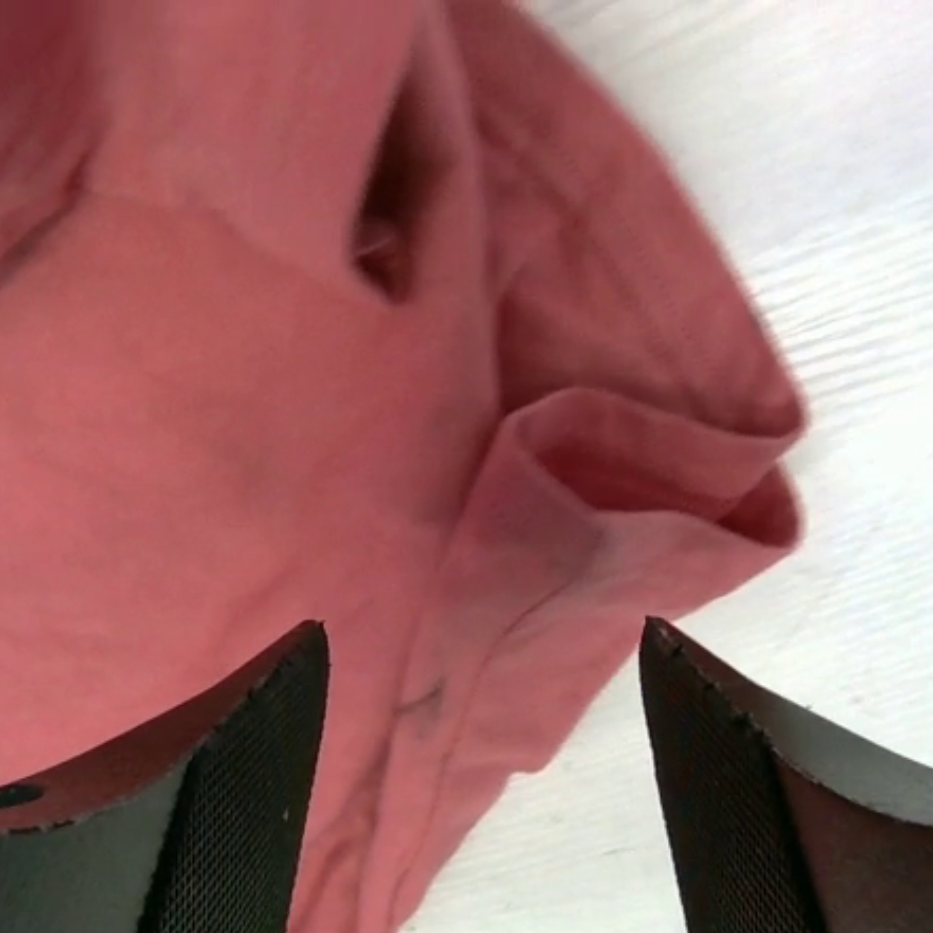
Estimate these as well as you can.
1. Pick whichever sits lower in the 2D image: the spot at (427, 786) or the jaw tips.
The spot at (427, 786).
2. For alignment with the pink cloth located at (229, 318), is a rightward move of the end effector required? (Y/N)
N.
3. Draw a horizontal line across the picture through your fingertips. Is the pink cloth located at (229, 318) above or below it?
Above.
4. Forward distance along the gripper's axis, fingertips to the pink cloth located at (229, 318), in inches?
2.5 in.
